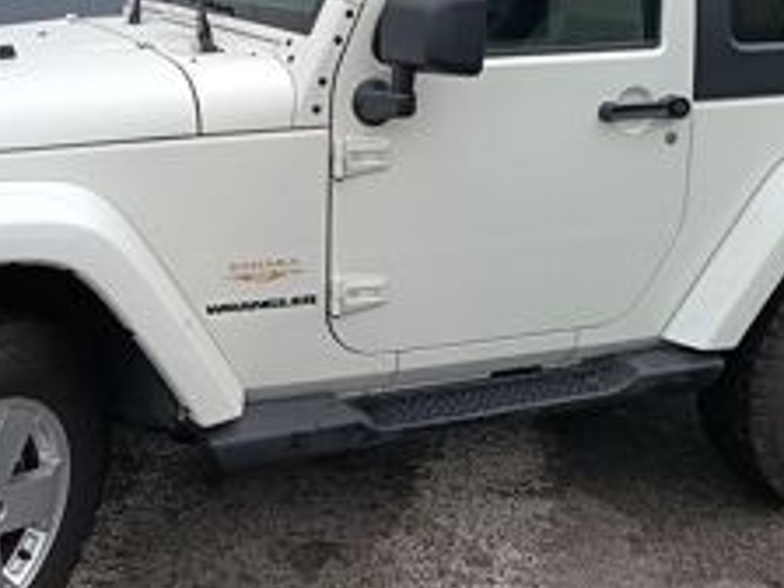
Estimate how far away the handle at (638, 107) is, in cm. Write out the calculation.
Opposite edges: (597, 111), (691, 107)
Actual size ≈ 22.2 cm
Apparent size = sqrt((691 - 597)^2 + (111 - 107)^2) = 94 px
Focal length ≈ 1160 px
Depth = focal length * actual size / apparent size = 1160 * 22.2 / 94 = 274.0 cm
